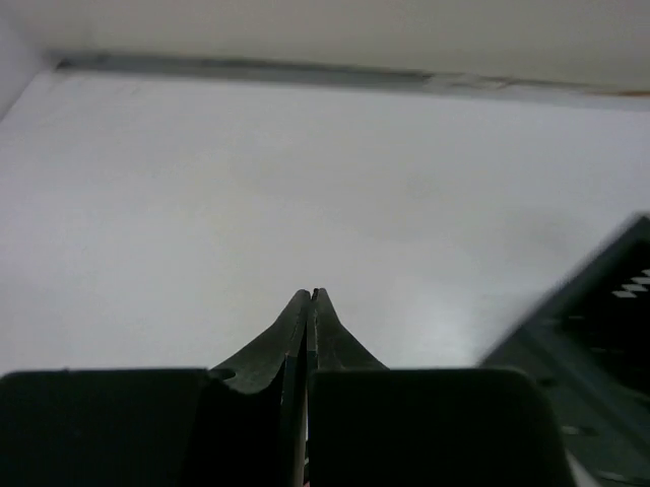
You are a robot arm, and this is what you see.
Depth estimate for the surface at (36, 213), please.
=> It's roughly 0.483 m from the lens.
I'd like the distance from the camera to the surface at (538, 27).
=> About 0.396 m from the camera.
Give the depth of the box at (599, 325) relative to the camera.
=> I'd say 0.206 m.
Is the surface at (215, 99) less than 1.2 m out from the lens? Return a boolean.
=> true
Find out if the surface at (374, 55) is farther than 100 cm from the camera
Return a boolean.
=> false
